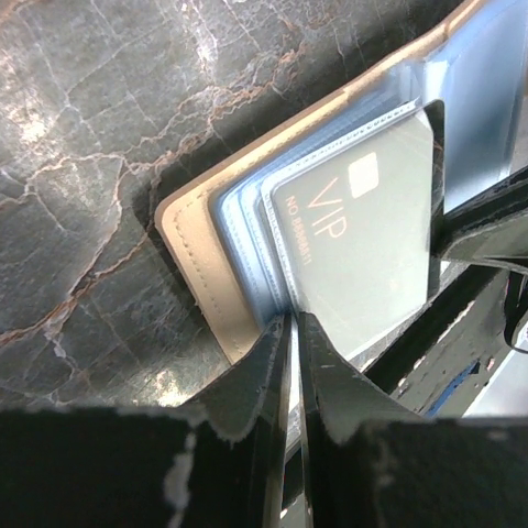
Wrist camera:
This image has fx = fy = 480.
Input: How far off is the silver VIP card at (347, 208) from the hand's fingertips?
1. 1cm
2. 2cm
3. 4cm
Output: 3.
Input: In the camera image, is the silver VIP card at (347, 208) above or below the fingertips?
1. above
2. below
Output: 1.
